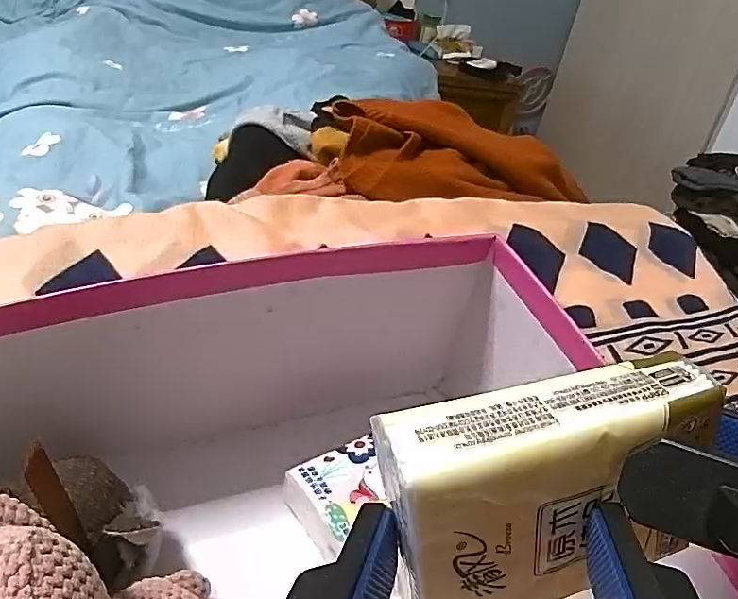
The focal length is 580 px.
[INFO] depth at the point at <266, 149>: 60.3 cm
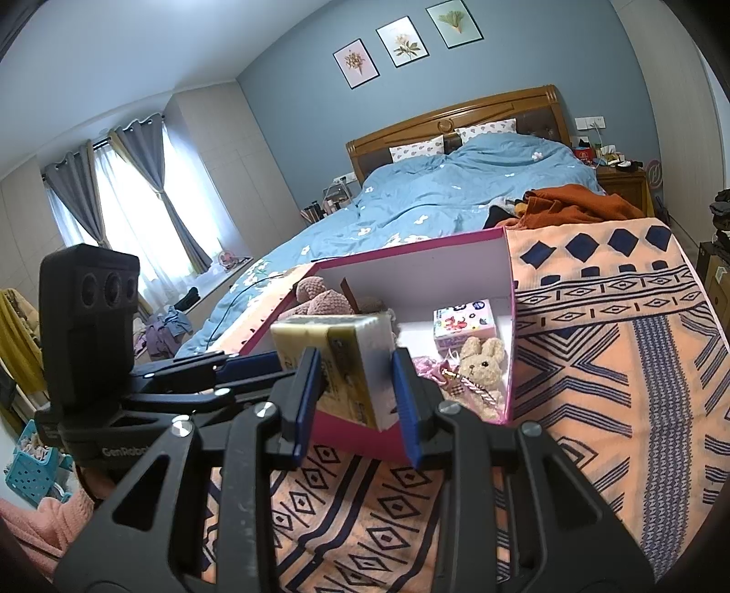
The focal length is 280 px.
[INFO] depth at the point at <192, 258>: 229.5 cm
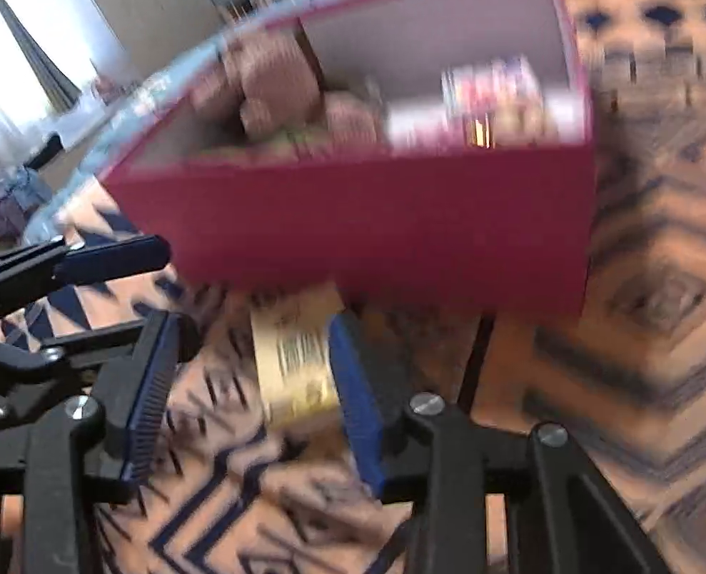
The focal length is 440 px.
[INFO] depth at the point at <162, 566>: 17.5 cm
